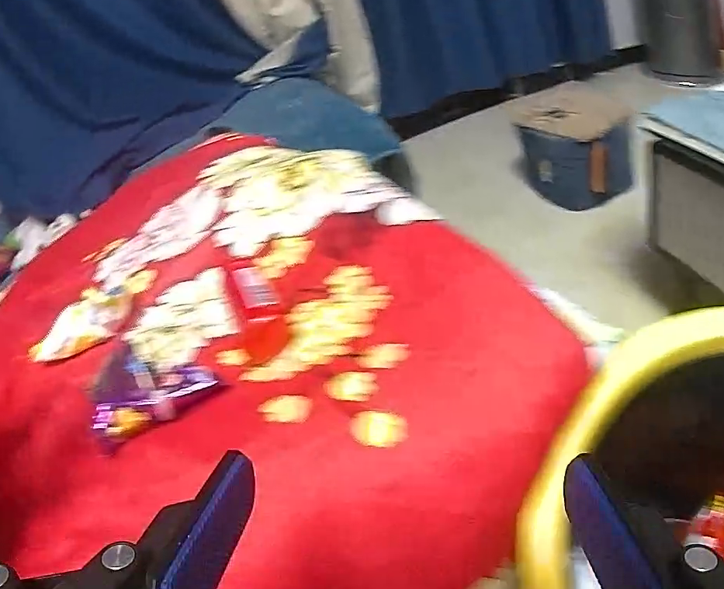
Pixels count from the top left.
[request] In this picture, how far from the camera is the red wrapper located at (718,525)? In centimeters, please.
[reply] 29.2 cm
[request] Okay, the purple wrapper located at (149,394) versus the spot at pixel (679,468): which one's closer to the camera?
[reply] The purple wrapper located at (149,394)
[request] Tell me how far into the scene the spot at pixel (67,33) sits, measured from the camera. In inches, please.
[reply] 49.8 in
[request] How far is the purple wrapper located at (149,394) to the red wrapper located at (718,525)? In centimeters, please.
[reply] 45.3 cm
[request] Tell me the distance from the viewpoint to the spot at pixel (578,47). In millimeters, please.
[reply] 1753 mm
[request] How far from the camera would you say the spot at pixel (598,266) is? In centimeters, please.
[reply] 101.7 cm
